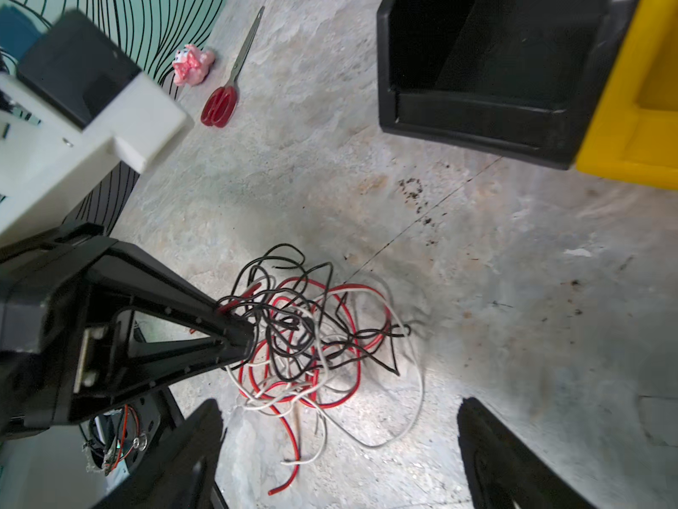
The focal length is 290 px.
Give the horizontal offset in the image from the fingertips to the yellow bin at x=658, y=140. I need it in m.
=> About 0.134 m to the right.
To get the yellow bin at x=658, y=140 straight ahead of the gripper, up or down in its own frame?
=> Move the gripper up.
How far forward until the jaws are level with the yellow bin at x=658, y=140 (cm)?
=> Roughly 6.2 cm ahead of the tips.
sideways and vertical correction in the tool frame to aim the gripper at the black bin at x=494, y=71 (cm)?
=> Move 11.3 cm to the right and 10.3 cm up.
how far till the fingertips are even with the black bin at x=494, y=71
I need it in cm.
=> About 17.2 cm along the axis.
